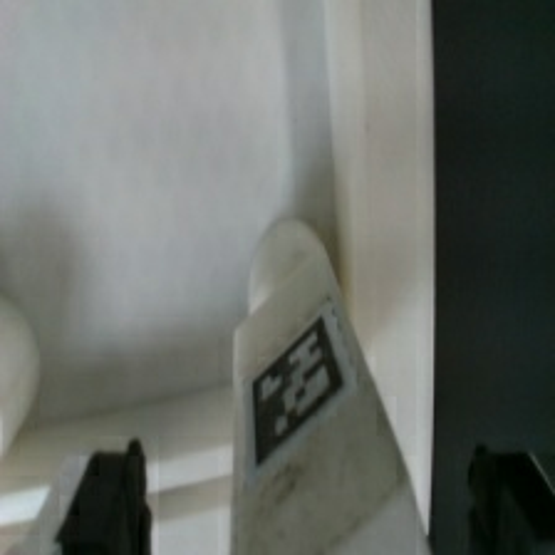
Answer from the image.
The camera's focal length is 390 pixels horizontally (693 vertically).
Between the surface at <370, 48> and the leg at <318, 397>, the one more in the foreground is the leg at <318, 397>.
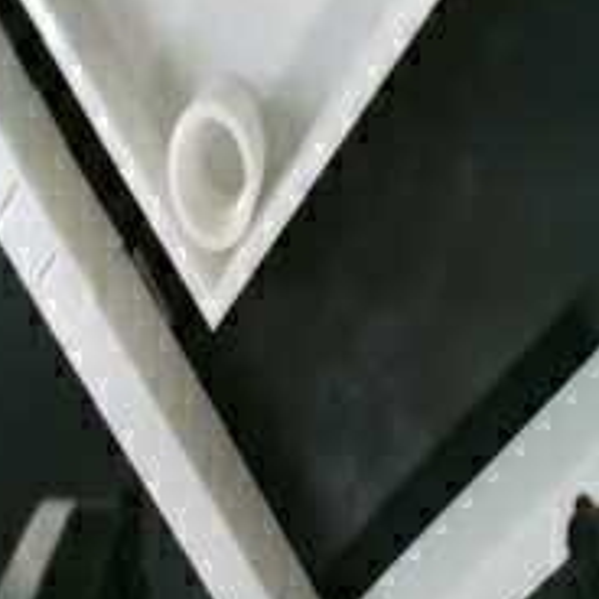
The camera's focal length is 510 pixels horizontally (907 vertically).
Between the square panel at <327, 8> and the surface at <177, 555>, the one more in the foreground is the square panel at <327, 8>.
